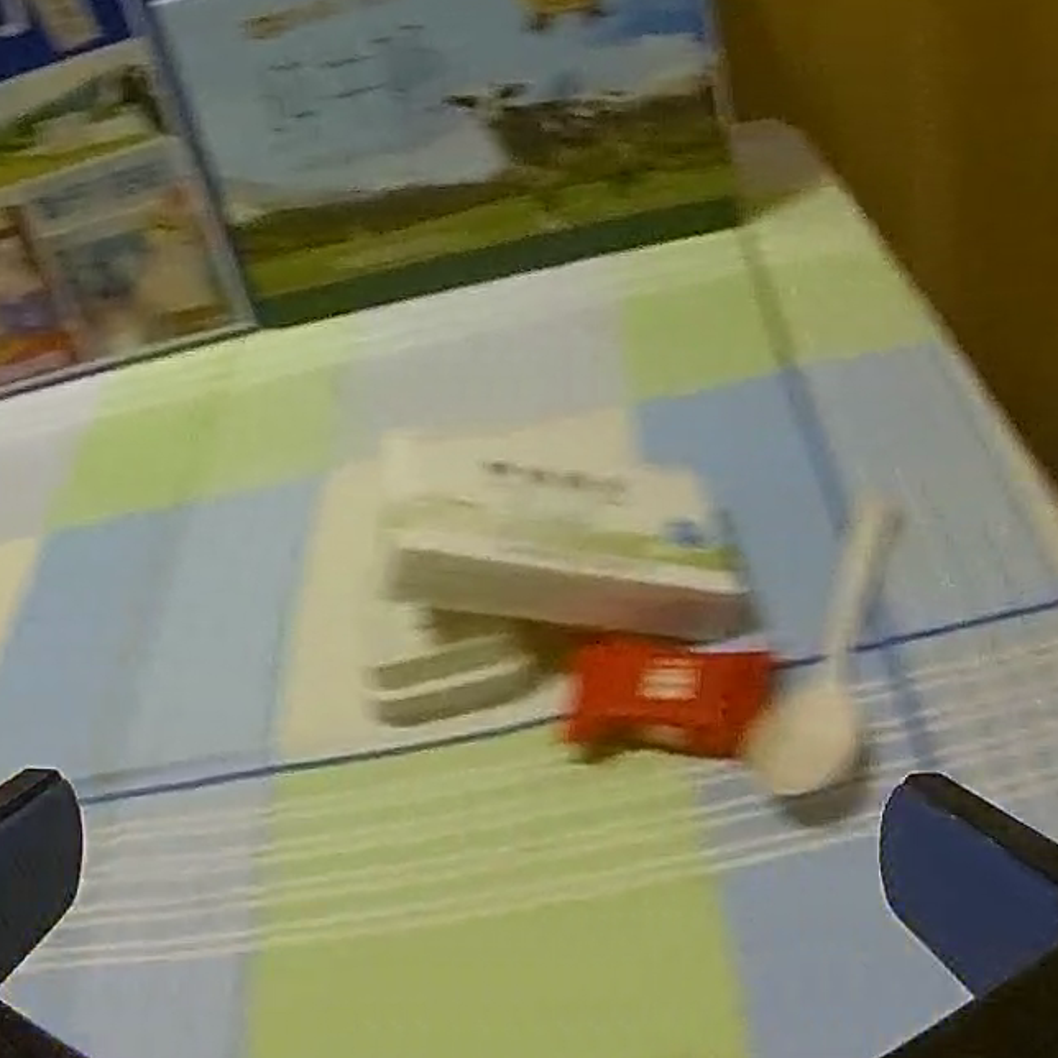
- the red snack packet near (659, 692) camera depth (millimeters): 404
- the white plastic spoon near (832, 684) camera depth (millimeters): 408
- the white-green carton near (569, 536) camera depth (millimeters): 425
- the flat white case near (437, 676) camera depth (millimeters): 433
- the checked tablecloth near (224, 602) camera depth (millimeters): 521
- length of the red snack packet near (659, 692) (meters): 0.069
